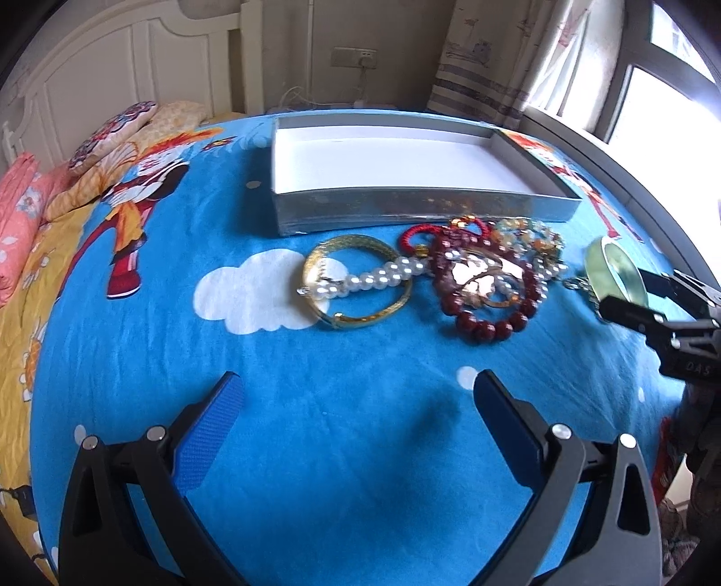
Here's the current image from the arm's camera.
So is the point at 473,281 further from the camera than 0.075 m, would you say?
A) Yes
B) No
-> A
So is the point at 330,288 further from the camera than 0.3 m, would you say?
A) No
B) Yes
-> A
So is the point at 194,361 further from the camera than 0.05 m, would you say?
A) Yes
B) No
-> A
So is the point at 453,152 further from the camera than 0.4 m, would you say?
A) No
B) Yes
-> A
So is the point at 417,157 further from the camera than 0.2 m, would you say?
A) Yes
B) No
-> A
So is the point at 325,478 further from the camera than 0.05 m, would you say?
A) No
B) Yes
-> B
